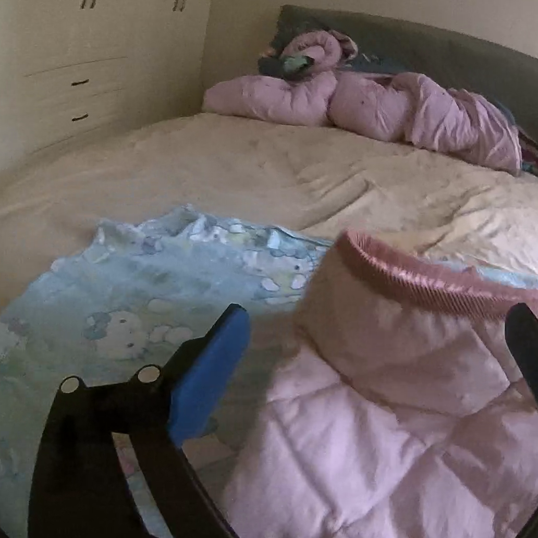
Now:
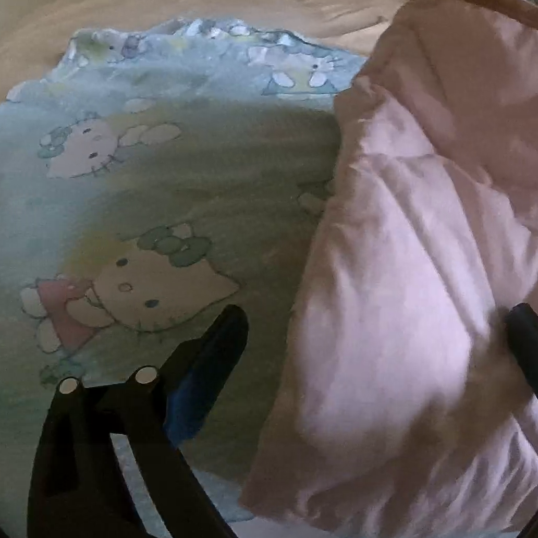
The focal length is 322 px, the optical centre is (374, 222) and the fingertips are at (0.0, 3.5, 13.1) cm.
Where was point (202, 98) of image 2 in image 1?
[207, 303]
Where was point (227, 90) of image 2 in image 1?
[226, 296]
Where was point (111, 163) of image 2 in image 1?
[145, 354]
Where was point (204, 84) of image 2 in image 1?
[208, 288]
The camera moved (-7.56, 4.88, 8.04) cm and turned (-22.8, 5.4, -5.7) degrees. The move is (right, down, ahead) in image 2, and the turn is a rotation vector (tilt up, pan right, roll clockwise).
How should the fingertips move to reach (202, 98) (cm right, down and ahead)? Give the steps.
Same point in image 1: (207, 303)
Lens distortion: too large to triangulate
Depth by eye ~ 22.7 cm
Right of the camera ~ -14.4 cm
Down from the camera ~ -10.4 cm
From the fingertips = (right, down, depth) - fingertips = (-14.4, -10.4, 22.7) - (0.0, 3.5, 13.1) = (-14.4, -13.9, 9.6) cm
Between the fingers? no
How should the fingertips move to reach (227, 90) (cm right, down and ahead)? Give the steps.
Same point in image 1: (226, 296)
Lens distortion: too large to triangulate
Depth by eye ~ 24.3 cm
Right of the camera ~ -12.8 cm
Down from the camera ~ -11.5 cm
From the fingertips = (right, down, depth) - fingertips = (-12.8, -11.5, 24.3) - (0.0, 3.5, 13.1) = (-12.8, -15.0, 11.2) cm
Between the fingers? no
